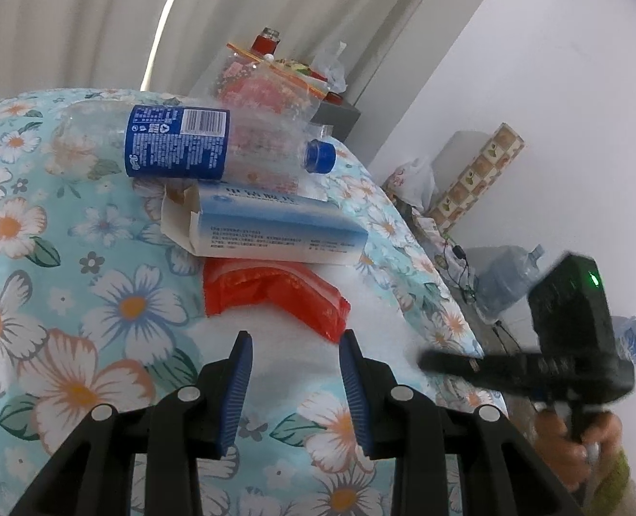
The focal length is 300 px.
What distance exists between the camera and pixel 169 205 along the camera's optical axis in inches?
7.74

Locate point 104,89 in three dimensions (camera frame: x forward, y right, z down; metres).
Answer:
(0.291, -0.298, -0.246)

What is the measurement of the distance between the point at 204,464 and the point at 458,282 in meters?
1.51

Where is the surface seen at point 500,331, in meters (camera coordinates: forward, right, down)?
(1.420, 1.040, 0.404)

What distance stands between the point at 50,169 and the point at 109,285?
14.4cm

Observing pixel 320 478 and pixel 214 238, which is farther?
pixel 214 238

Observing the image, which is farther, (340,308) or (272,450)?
(340,308)

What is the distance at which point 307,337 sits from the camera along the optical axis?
0.664 feet

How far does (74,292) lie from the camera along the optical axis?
0.13 metres

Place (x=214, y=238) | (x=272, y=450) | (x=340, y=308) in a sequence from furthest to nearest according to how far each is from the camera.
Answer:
(x=340, y=308) > (x=214, y=238) > (x=272, y=450)

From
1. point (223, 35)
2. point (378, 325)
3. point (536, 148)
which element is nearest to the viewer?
point (378, 325)

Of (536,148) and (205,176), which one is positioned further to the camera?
(536,148)

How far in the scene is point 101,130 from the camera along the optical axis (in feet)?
0.77

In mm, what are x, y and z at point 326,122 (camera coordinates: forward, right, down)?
(1122, 39, -550)

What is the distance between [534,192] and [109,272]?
1.76 meters

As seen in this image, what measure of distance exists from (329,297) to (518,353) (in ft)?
0.45

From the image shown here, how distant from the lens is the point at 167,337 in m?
0.15

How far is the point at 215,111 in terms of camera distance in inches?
7.93

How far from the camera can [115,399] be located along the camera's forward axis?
0.369ft

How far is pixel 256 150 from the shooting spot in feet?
0.82

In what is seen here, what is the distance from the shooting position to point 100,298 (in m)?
0.14

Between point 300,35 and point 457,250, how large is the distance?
1.32 meters

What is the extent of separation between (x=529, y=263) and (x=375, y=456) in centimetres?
157.3
